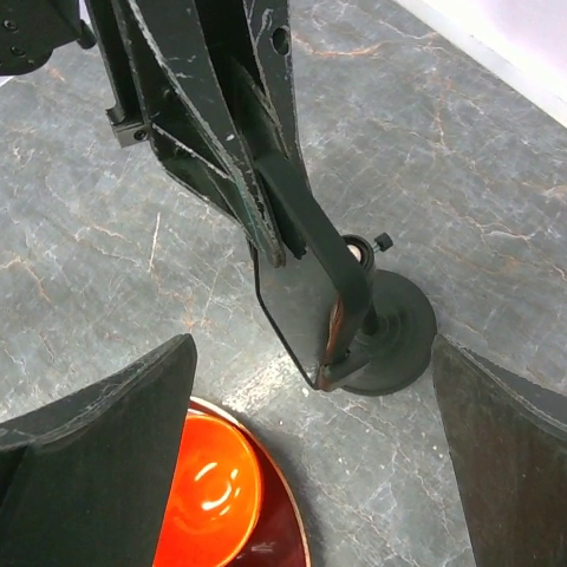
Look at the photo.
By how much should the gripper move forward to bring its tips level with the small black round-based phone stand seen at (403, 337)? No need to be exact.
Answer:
0.14 m
